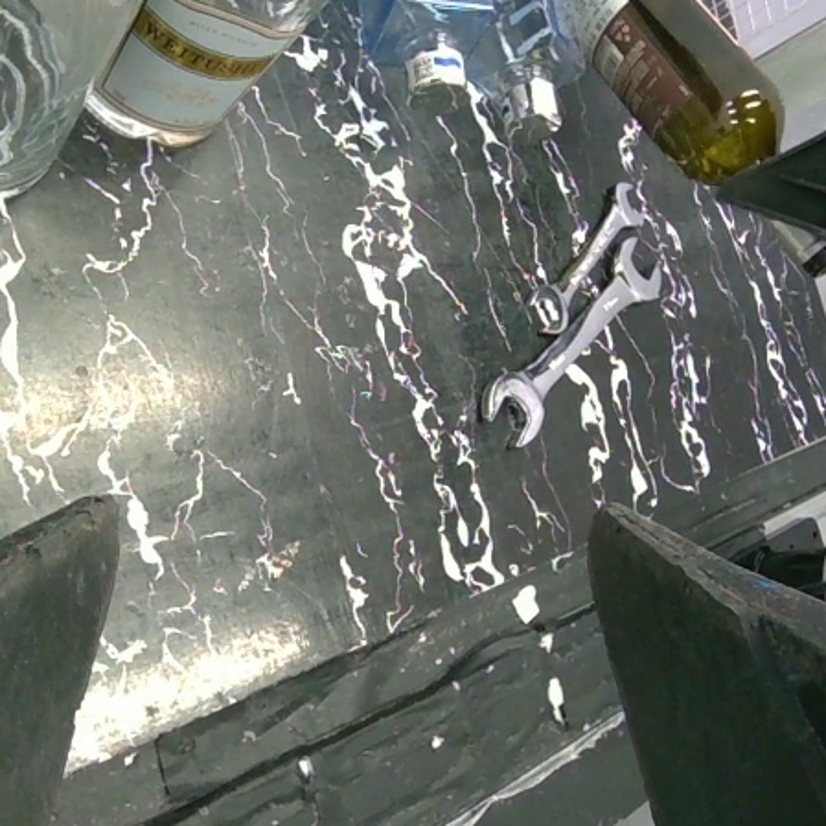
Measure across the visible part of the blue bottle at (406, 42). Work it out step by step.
Real size ≈ 6.7 cm
Edges: (363, 42), (479, 42)
Apparent size = 479 - 363 = 116 px
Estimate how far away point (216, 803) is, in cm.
34.0
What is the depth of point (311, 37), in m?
0.46
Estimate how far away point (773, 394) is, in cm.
66.9
